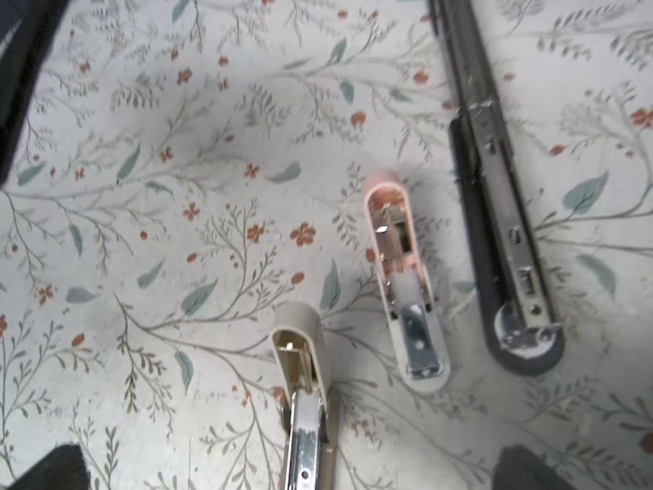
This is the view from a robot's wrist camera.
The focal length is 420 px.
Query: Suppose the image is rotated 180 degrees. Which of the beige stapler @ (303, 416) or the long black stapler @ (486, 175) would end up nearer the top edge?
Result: The beige stapler
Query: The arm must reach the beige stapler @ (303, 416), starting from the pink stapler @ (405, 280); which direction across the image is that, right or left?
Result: Left
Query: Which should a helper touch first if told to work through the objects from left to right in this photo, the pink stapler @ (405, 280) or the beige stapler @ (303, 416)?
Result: The beige stapler
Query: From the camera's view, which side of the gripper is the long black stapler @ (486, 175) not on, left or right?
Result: Left
